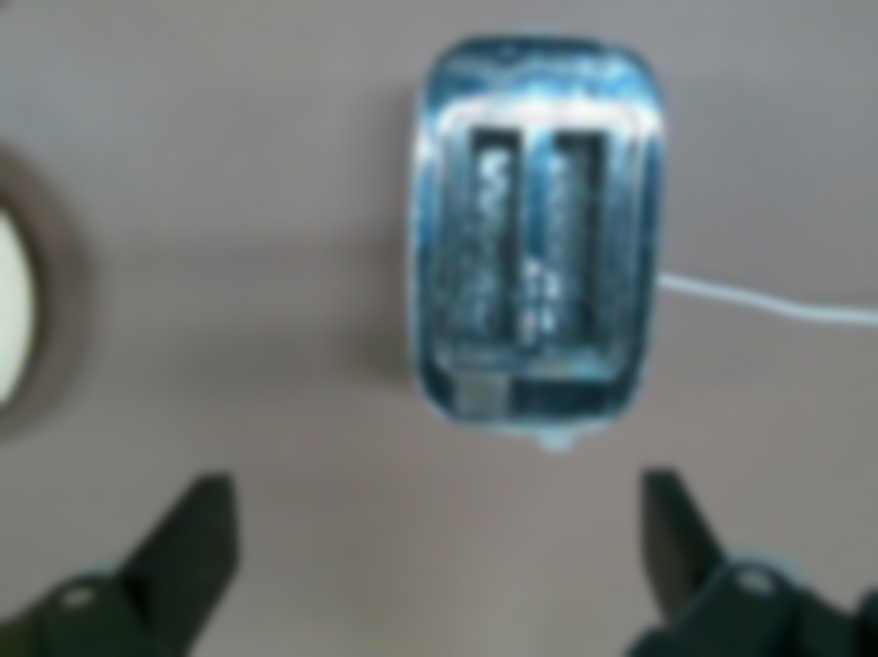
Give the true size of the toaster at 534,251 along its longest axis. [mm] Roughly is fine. 244 mm.
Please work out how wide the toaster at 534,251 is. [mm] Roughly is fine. 153 mm.
